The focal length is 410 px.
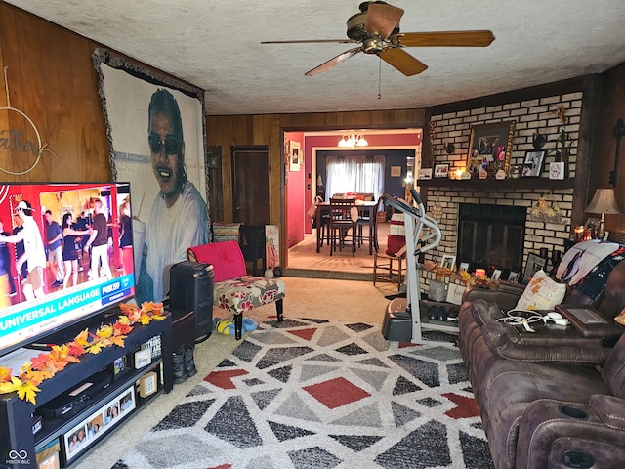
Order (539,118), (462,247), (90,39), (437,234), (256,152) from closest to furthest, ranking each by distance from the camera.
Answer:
(90,39) < (437,234) < (539,118) < (462,247) < (256,152)

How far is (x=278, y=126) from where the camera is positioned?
5719 mm

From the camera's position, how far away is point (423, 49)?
2797mm

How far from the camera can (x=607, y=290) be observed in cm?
245

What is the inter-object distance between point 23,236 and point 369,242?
6.41 m

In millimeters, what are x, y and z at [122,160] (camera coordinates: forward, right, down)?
(2980, -1389, -539)

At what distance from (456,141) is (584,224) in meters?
1.70

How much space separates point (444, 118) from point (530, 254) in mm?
1901

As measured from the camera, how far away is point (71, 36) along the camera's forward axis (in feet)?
8.28

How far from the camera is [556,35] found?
99.6 inches

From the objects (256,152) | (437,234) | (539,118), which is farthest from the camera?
(256,152)

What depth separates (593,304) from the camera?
8.27 ft

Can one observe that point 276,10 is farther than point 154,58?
No

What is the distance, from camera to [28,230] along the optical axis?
1.90 metres

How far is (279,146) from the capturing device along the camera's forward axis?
5773mm

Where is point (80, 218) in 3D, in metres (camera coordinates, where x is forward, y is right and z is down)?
(2.20, -1.25, -0.09)

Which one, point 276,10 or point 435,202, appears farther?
point 435,202

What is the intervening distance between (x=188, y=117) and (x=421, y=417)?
3260 millimetres

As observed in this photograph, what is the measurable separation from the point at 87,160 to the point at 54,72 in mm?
546

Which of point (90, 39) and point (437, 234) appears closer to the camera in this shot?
point (90, 39)

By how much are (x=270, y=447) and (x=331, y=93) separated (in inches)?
133

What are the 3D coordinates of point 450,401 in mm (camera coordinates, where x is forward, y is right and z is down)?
(2602, 882, 1063)

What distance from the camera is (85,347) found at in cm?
207
